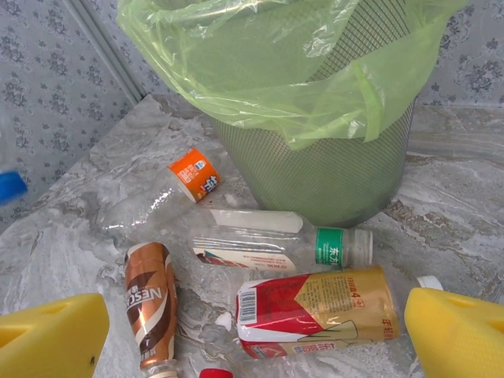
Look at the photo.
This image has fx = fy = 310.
Side of the gripper the brown bottle located at (x=150, y=303) is on (as seen in the image): left
The way the brown bottle located at (x=150, y=303) must go, vertically in the frame, to land at the orange-labelled bottle located at (x=193, y=176) is up.
The sideways direction that takes the gripper away from the white-and-green labelled bottle located at (x=275, y=244) is left.
Moving the orange-labelled bottle located at (x=193, y=176) over to the red-and-gold labelled bottle located at (x=315, y=311) requires a horizontal shift in the frame to the right.
toward the orange-labelled bottle located at (x=193, y=176), the camera-relative depth direction for the red-and-gold labelled bottle located at (x=315, y=311): farther
Gripper direction (vertical, image) to get away from the red-and-gold labelled bottle located at (x=315, y=311): up.
Toward the brown bottle located at (x=150, y=303), the white-and-green labelled bottle located at (x=275, y=244) must move in the image in this vertical direction: down.
